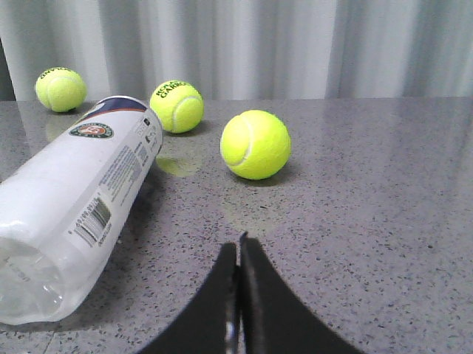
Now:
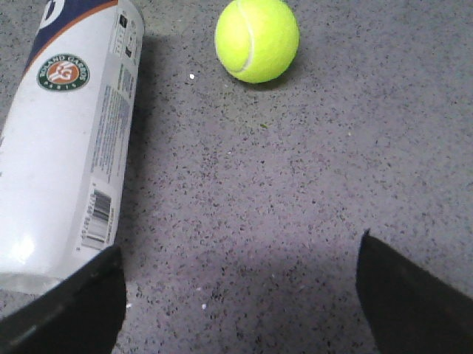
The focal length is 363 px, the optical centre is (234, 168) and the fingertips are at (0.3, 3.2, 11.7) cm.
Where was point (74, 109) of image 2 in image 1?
[96, 147]
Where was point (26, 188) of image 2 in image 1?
[38, 178]
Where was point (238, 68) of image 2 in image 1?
[240, 160]
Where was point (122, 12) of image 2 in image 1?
[147, 117]
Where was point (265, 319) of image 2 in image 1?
out of view
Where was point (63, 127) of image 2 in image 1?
[83, 153]
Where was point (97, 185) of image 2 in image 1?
[102, 196]
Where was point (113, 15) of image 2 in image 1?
[140, 116]
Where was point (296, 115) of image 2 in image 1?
[294, 201]
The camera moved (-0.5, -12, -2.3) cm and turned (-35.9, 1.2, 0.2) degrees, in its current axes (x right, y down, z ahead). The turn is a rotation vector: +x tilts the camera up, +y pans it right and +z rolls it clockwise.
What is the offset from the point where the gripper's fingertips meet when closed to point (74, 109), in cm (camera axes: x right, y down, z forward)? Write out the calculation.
Same point in image 1: (96, 147)
Lens distortion: small
Without the rotation = (96, 147) rotated by (35.9, -1.2, -0.2) degrees = (45, -129)
Disparity in y = -129 - 109 = -238 px
Pixels from centre = -129 - 168 = -297 px
Depth = (focal length × move down - pixels from centre × move ahead) / disparity = (363 × (-12) - (-297) × (-2.3)) / (-238) = (-4356 - 683.1) / (-238) = -5039.1 / (-238) = 21.2 cm
Right of the camera ≈ -9.2 cm
Down from the camera ≈ -3.4 cm
Offset = (right, down, depth) - fingertips = (-9.2, -3.4, 21.2) - (0.3, 3.2, 11.7) = (-9.5, -6.6, 9.5) cm
If I closed now, would that point be between the fingertips? no
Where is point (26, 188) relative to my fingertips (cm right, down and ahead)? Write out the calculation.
Same point in image 1: (38, 178)
Lens distortion: small
Without the rotation = (38, 178) rotated by (35.9, -1.2, -0.2) degrees = (-15, -81)
Disparity in y = -81 - 188 = -269 px
Pixels from centre = -81 - 168 = -249 px
Depth = (focal length × move down - pixels from centre × move ahead) / disparity = (363 × (-12) - (-249) × (-2.3)) / (-269) = (-4356 - 572.7) / (-269) = -4928.7 / (-269) = 18.3 cm
Right of the camera = (x - centre x) × depth / focal length = (26 - 234) × 18.3 / 363 = -10.5 cm
Down from the camera = (y - centre y) × depth / focal length = (188 - 168) × 18.3 / 363 = 1.0 cm
Offset = (right, down, depth) - fingertips = (-10.5, 1.0, 18.3) - (0.3, 3.2, 11.7) = (-10.8, -2.2, 6.6) cm
If I closed now, would that point be between the fingertips? no
